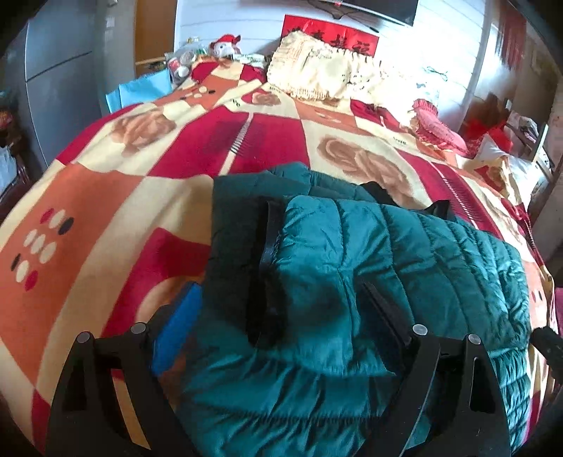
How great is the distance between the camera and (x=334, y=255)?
0.437ft

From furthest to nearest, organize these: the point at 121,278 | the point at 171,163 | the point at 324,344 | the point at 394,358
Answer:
the point at 171,163
the point at 121,278
the point at 324,344
the point at 394,358

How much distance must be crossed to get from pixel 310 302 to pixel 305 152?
0.321 metres

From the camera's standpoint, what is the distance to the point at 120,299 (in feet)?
0.498

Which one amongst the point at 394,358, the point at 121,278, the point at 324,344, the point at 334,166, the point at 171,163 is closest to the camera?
the point at 394,358

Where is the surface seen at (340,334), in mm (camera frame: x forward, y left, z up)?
(103, -33, -56)

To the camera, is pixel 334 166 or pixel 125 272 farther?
pixel 334 166

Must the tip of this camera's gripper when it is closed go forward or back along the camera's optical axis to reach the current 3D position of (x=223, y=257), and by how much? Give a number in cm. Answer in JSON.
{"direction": "forward", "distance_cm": 3.0}

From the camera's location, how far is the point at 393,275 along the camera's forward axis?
5.36 inches

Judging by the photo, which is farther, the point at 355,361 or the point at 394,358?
the point at 355,361

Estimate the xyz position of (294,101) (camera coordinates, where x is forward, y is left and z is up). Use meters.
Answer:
(0.681, -0.059, 0.463)

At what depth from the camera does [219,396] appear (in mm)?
103

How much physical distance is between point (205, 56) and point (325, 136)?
70.4 cm

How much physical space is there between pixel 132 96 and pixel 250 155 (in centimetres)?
73.0

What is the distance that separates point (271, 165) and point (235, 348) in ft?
0.881

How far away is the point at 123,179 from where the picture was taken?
268mm

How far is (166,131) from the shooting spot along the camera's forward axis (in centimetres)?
38.1

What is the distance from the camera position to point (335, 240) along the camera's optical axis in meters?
0.138

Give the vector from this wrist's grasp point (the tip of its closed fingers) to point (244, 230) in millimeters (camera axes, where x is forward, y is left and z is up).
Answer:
(37, 27, 34)

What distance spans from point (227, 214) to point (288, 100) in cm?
64.9

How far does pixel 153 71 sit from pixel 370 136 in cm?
104.3

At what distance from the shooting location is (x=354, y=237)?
0.479ft

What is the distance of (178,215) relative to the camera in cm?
22.8

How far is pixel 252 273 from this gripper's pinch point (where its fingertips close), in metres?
0.026

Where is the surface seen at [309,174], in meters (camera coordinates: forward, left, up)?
(0.250, -0.037, 0.065)

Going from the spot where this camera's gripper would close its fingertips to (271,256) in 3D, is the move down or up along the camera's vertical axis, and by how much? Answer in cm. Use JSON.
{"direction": "up", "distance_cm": 2.0}

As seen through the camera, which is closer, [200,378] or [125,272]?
[200,378]
